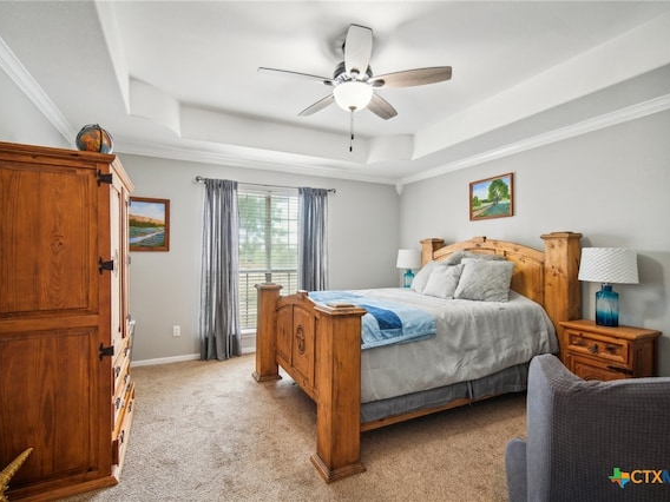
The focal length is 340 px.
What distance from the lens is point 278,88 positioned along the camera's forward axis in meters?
3.02

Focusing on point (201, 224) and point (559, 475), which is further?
point (201, 224)

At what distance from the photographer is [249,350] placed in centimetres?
436

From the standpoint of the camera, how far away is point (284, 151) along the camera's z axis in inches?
154

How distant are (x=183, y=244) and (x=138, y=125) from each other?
140 cm

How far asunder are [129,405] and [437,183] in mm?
4242

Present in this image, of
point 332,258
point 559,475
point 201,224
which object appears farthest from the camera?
point 332,258

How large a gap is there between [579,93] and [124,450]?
4010mm

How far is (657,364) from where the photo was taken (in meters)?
2.59

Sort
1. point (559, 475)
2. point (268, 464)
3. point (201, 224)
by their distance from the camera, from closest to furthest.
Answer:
point (559, 475), point (268, 464), point (201, 224)

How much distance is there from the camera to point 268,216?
455 cm

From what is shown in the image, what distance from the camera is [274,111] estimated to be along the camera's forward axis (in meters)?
3.53

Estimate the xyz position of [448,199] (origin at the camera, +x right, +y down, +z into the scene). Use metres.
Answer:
(1.51, -0.68, 4.51)

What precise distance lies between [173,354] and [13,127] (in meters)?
2.72

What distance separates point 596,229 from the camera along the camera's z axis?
2.99 meters

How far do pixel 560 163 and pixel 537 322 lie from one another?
154 cm

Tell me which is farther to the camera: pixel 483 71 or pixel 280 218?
pixel 280 218

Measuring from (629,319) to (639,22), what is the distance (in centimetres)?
213

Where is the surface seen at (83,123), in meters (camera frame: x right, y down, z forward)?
(-2.26, -1.15, 3.03)

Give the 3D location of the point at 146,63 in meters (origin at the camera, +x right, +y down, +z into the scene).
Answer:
(-1.45, -1.44, 2.60)

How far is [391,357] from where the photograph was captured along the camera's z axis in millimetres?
2247

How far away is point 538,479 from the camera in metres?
1.10
